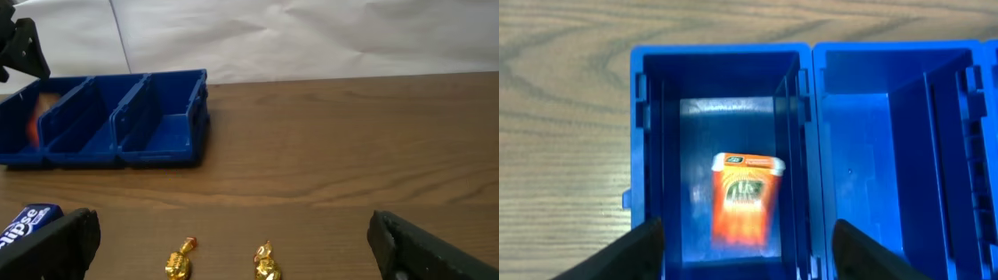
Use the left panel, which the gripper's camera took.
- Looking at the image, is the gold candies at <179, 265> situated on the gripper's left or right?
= left
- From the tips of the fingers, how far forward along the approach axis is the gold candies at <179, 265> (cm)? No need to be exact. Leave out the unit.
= 9
